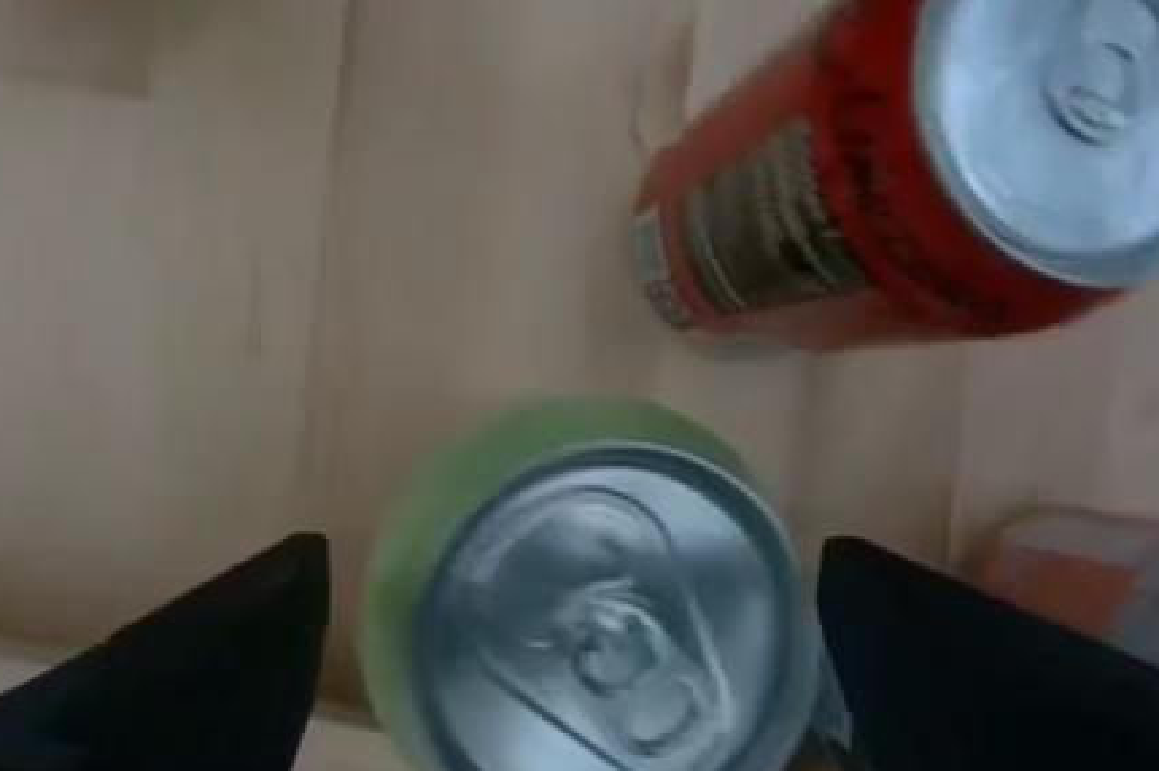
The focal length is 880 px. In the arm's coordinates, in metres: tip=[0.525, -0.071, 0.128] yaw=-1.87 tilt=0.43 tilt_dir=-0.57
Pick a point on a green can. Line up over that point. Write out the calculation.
Green can: at (591, 645)
Going straight down, the gripper lands at: (586, 581)
Offset right in the image ≈ 0.000 m
Offset up in the image ≈ -0.007 m
Image right, in the arm's axes = (cos(yaw), sin(yaw)) = (cos(-1.87), sin(-1.87)) = (-0.295, -0.956)
Image up, in the arm's axes = (-sin(yaw), cos(yaw)) = (0.956, -0.295)
Move = offset right × image right + offset up × image up = 0.000 × (-0.295, -0.956) + (-0.007) × (0.956, -0.295) = (-0.007, 0.002) m
New position = tip + move = (0.525, -0.071) + (-0.007, 0.002) = (0.518, -0.069) m
Distance to move = √((-0.007)² + 0.002²) = 0.007 m
Lined up before the move (within 0.02 m)? 0.007 < 0.02, so yes
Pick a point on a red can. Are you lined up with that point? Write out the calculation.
Red can: at (974, 155)
Going straight down, the gripper lands at: (586, 581)
Offset right in the image ≈ 0.054 m
Offset up in the image ≈ 0.056 m
Image right, in the arm's axes = (cos(yaw), sin(yaw)) = (cos(-1.87), sin(-1.87)) = (-0.295, -0.956)
Image up, in the arm's axes = (-sin(yaw), cos(yaw)) = (0.956, -0.295)
Move = offset right × image right + offset up × image up = 0.054 × (-0.295, -0.956) + 0.056 × (0.956, -0.295) = (0.038, -0.068) m
New position = tip + move = (0.525, -0.071) + (0.038, -0.068) = (0.563, -0.139) m
Distance to move = √(0.038² + (-0.068)²) = 0.078 m
Lined up (within 0.02 m)? 0.078 ≥ 0.02, so no
